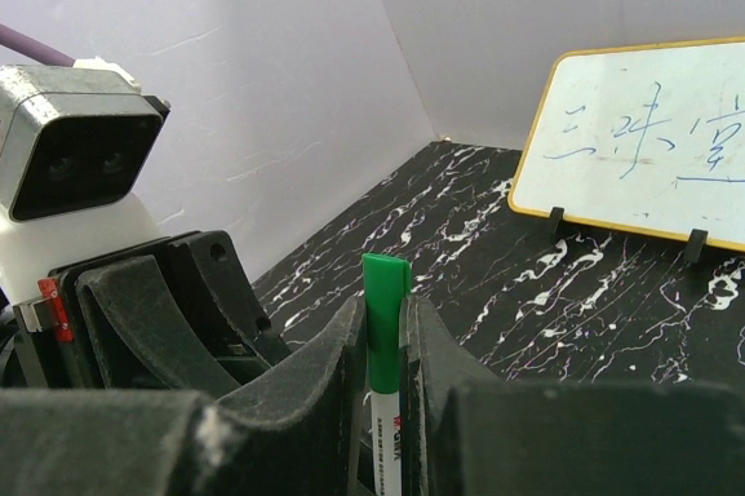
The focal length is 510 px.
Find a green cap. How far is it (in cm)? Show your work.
Pixel: (385, 273)
Opposite edges: (386, 256), (386, 393)
Span in pixels = 393 − 256 = 137 px
Real span ≈ 4.1 cm
Distance = focal length × real span / span in pixels = 510 × 4.1 / 137 = 15.3 cm
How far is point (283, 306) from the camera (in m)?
0.681
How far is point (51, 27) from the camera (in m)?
0.578
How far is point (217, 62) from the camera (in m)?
0.695
